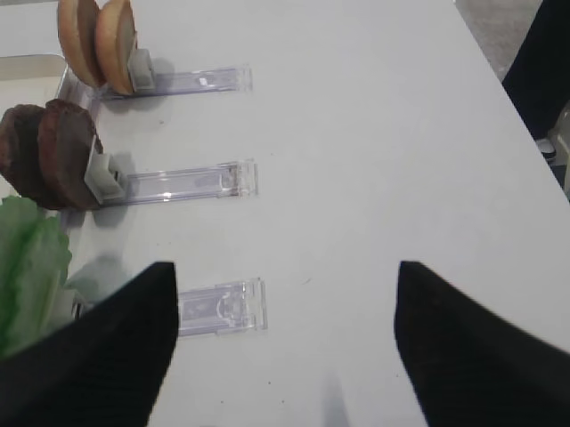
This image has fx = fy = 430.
1. Forward gap along the gripper's axis between gripper tips and the lettuce at (31,267) in centimetres? No need to be exact.
Approximately 12 cm.
2. Which side of the fingers is the lettuce at (31,267) on, and how far over in centimetres? No need to be exact.
Left by 15 cm.
